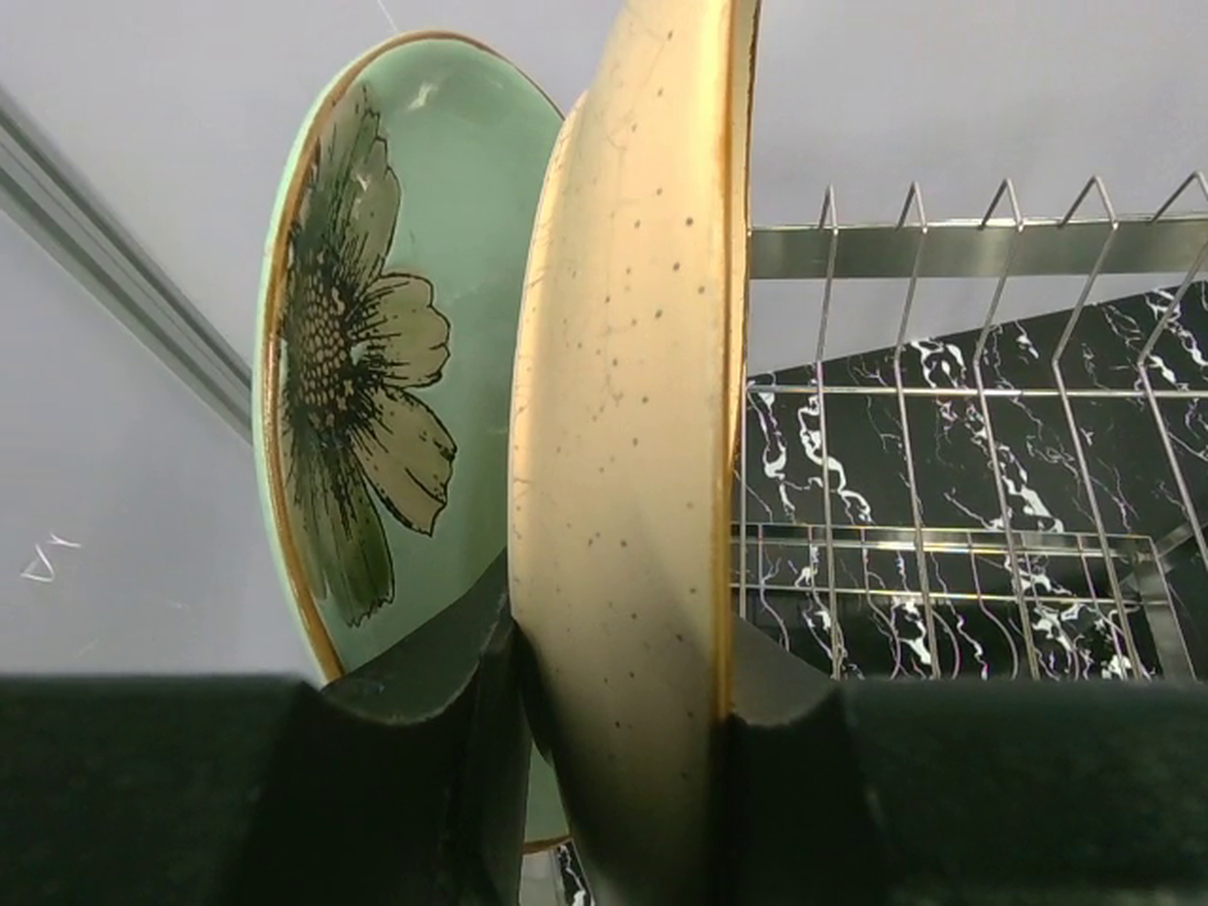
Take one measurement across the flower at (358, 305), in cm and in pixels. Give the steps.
Actual span ≈ 9.3 cm
Edge pixels: (346, 96), (377, 608)
Span in the image = √((377 − 346)² + (608 − 96)²) = 513 px
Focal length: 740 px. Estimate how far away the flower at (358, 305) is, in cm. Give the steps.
Depth = focal length × actual span / span in the image = 740 × 9.3 / 513 = 13.4 cm
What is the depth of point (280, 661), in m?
0.561
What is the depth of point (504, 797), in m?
0.092
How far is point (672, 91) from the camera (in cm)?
7.8
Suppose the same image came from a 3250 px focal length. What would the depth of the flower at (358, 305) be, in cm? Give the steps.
Depth = focal length × actual span / span in the image = 3250 × 9.3 / 513 = 58.9 cm
